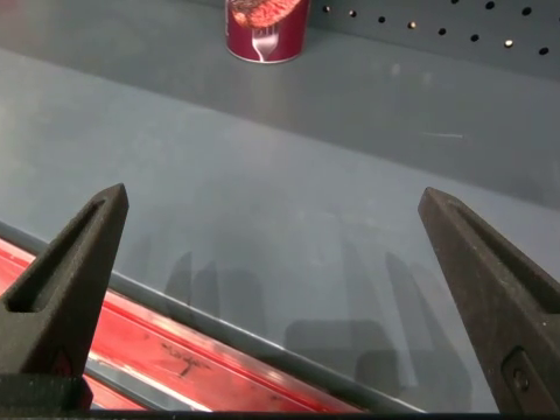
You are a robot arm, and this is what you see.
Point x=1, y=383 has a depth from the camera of 5.6 cm.
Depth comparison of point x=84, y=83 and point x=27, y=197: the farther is point x=84, y=83.
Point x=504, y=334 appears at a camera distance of 8.6 cm.
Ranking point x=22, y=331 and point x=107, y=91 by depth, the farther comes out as point x=107, y=91.
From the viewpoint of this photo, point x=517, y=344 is 8.2 cm away.
